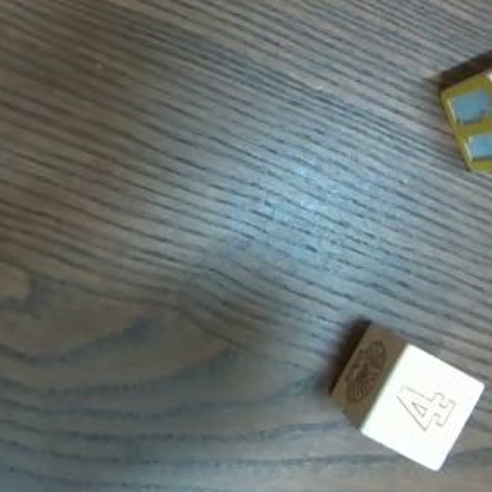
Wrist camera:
Input: Set the gripper width for the pale block at (405, 395): how wide is it?
1: 6.6 centimeters
2: 3.8 centimeters
Output: 2
